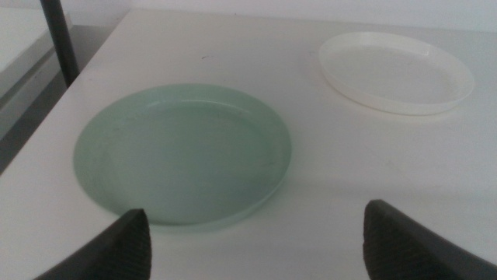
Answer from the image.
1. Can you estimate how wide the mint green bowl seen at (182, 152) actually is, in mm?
About 186 mm across.
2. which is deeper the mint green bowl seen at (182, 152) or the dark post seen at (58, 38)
The dark post is more distant.
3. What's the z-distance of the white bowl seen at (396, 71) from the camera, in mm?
Depth: 467 mm.
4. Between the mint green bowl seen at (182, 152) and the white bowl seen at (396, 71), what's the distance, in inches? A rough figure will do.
Approximately 12 in.
